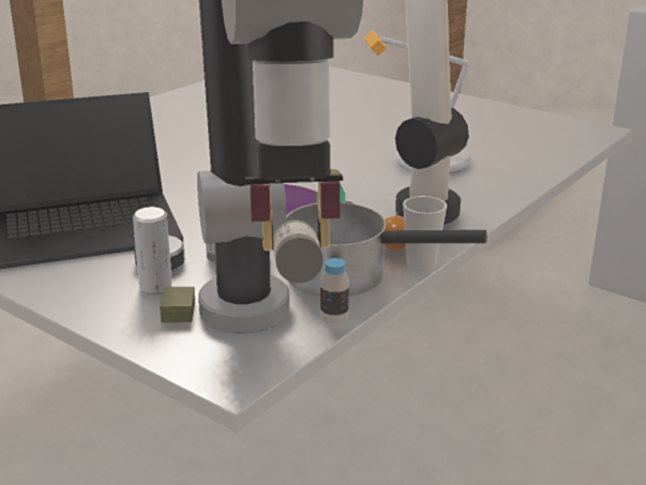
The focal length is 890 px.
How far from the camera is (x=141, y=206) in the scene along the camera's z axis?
68.04 inches

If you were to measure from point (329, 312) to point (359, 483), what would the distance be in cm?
77.5

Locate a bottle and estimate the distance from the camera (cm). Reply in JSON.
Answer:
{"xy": [297, 252], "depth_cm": 85.9}

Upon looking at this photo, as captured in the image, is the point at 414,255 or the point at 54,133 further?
the point at 54,133

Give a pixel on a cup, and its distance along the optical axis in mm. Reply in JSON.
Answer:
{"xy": [423, 220], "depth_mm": 1472}

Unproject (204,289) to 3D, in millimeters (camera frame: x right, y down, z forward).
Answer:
(-185, 73, 1389)

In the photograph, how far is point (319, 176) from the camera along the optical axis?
2.865ft

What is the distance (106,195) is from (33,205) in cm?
13.8

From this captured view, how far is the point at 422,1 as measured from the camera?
1548 mm

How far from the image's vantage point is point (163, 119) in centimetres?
224.4

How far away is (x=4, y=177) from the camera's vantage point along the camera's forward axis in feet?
5.593

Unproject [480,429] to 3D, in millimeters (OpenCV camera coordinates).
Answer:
(383, 455, 2172)

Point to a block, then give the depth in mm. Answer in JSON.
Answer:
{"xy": [178, 304], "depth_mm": 1360}

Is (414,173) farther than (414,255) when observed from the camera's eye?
Yes

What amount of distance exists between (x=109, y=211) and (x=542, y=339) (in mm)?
1368

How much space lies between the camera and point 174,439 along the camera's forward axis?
2133mm

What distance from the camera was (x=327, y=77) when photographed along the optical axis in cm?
84.8

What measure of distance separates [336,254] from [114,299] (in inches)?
14.34

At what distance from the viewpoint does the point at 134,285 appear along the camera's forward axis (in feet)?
4.830
